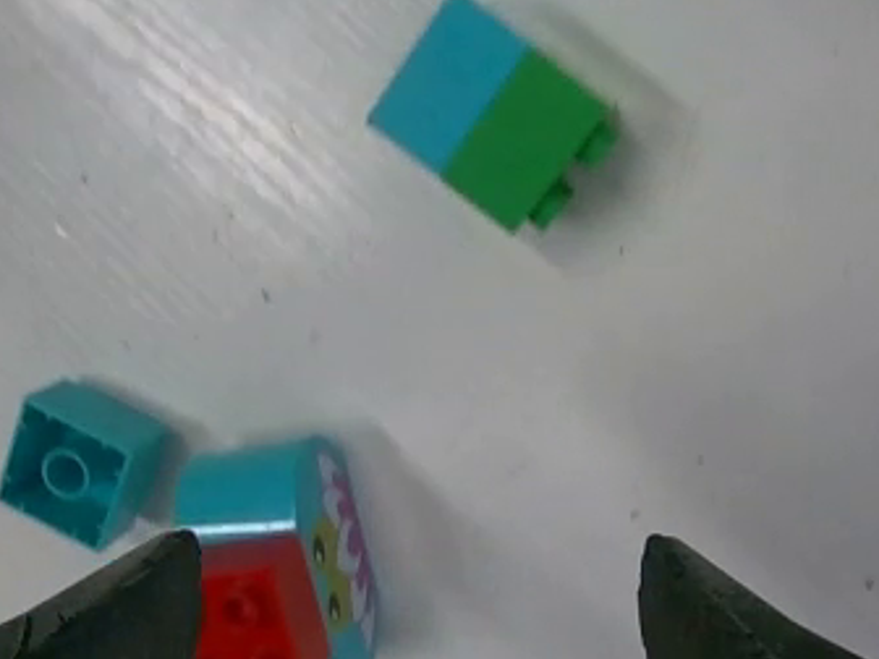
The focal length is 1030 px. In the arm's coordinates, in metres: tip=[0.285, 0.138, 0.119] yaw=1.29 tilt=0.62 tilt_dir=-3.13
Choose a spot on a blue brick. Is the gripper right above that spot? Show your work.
Blue brick: pixel (469, 53)
Going straight down, the gripper lands at: (524, 380)
Offset right in the image ≈ -0.007 m
Offset up in the image ≈ 0.073 m
Image right, in the arm's axes = (cos(yaw), sin(yaw)) = (cos(1.29), sin(1.29)) = (0.277, 0.961)
Image up, in the arm's axes = (-sin(yaw), cos(yaw)) = (-0.961, 0.277)
Move = offset right · image right + offset up · image up = -0.007 · (0.277, 0.961) + 0.073 · (-0.961, 0.277) = (-0.072, 0.013) m
Goal = tip + move = (0.285, 0.138) + (-0.072, 0.013) = (0.213, 0.151) m
Distance to move = √((-0.072)² + 0.013²) = 0.073 m
Lined up (within 0.02 m)? 0.073 ≥ 0.02, so no
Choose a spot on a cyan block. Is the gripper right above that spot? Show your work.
Cyan block: pixel (85, 448)
Going straight down, the gripper lands at: (524, 380)
Offset right in the image ≈ -0.109 m
Offset up in the image ≈ -0.019 m
Image right, in the arm's axes = (cos(yaw), sin(yaw)) = (cos(1.29), sin(1.29)) = (0.277, 0.961)
Image up, in the arm's axes = (-sin(yaw), cos(yaw)) = (-0.961, 0.277)
Move = offset right · image right + offset up · image up = -0.109 · (0.277, 0.961) + (-0.019) · (-0.961, 0.277) = (-0.012, -0.110) m
Goal = tip + move = (0.285, 0.138) + (-0.012, -0.110) = (0.273, 0.028) m
Distance to move = √((-0.012)² + (-0.110)²) = 0.111 m
Lined up (within 0.02 m)? 0.111 ≥ 0.02, so no
